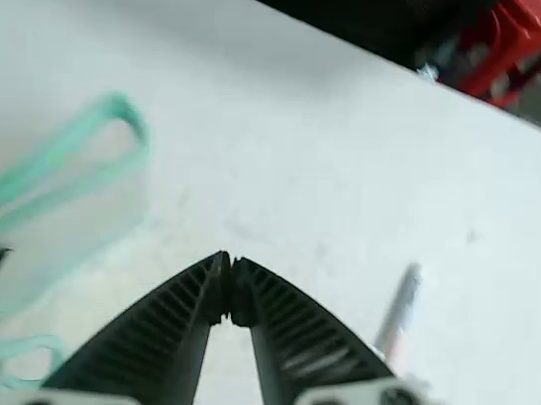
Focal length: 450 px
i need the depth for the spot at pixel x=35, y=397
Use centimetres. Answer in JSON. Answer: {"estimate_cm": 7.0}
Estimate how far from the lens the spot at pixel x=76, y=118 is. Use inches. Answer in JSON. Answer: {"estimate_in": 14.9}
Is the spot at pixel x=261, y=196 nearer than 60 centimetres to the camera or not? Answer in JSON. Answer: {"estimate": true}
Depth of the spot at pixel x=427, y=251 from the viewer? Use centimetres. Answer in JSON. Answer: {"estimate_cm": 40.5}
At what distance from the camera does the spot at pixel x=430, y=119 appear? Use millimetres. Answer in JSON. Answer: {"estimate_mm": 456}
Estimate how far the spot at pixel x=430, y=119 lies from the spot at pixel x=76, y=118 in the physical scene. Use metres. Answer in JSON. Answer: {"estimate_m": 0.336}
